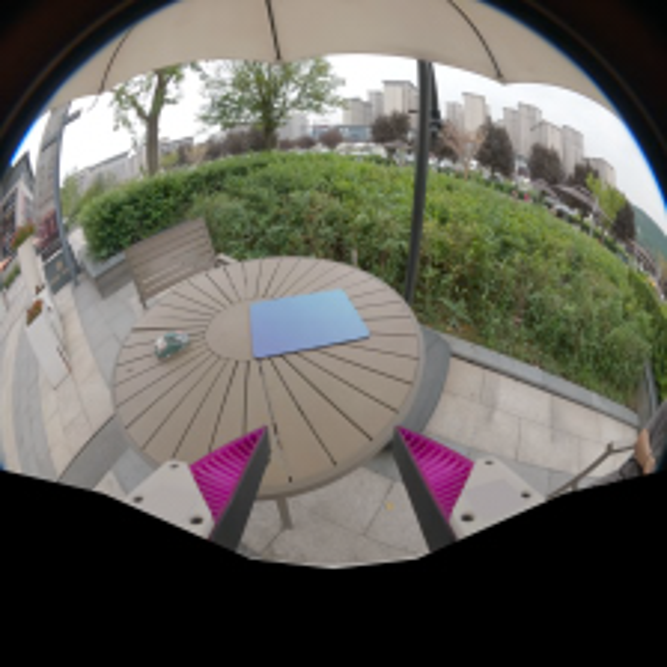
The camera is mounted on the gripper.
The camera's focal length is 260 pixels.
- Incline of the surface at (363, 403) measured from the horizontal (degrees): 0 degrees
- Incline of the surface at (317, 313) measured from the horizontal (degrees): 1 degree
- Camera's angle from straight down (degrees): 50 degrees
